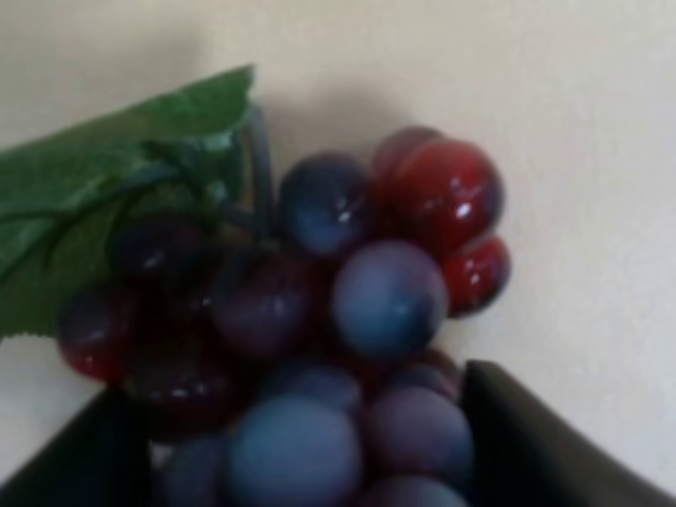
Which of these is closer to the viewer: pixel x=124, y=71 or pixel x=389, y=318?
pixel x=389, y=318
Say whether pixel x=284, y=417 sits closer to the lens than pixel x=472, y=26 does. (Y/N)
Y
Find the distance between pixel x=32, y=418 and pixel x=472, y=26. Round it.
approximately 5 inches
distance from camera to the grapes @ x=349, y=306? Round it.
approximately 4 inches
